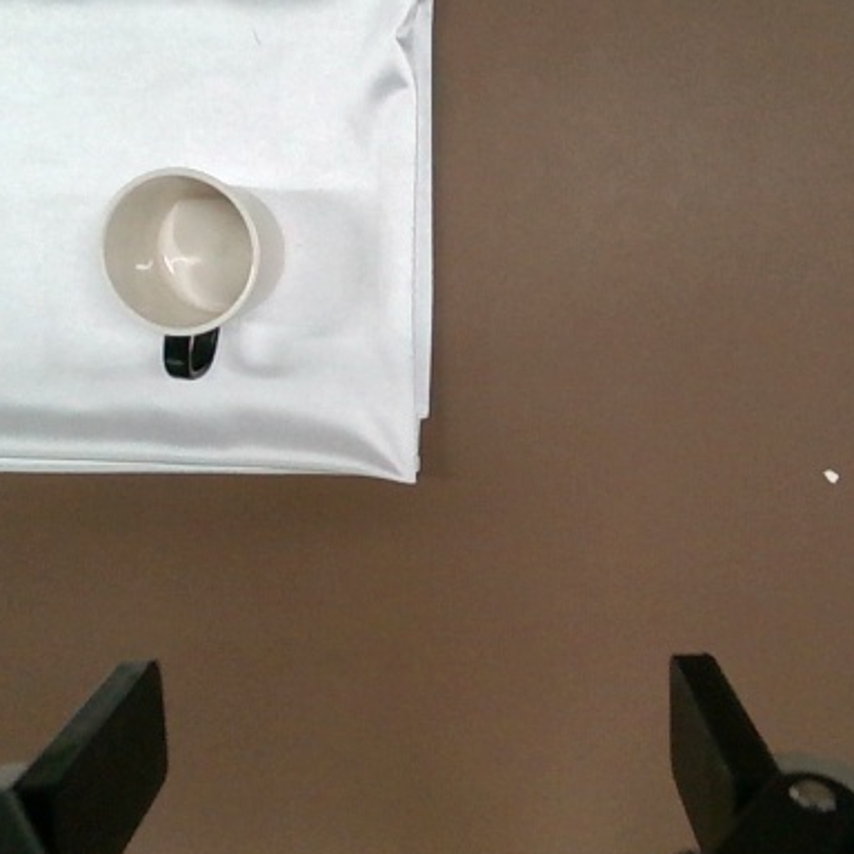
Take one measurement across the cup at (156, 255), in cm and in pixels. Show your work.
Actual size ≈ 10.4 cm
Edge pixels: (105, 226), (242, 304)
Apparent size = sqrt((242 - 105)^2 + (304 - 226)^2) = 158 px
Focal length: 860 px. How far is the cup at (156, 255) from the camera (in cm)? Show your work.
Distance = focal length * actual size / apparent size = 860 * 10.4 / 158 = 56.6 cm
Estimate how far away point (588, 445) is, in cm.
58.6
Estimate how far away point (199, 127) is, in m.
0.56
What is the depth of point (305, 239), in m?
0.57
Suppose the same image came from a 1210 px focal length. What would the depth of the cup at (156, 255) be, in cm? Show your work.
Distance = focal length * actual size / apparent size = 1210 * 10.4 / 158 = 79.6 cm
